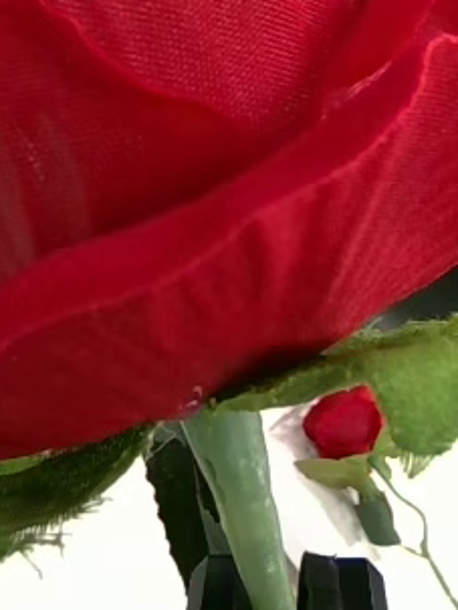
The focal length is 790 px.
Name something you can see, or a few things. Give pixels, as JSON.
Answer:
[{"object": "raised bloom", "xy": [154, 83]}]

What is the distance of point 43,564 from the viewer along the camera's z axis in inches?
18.98

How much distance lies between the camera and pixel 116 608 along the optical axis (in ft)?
1.620

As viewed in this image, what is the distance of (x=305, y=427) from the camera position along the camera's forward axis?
70.8cm

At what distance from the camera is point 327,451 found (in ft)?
2.235

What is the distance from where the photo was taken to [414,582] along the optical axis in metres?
0.670
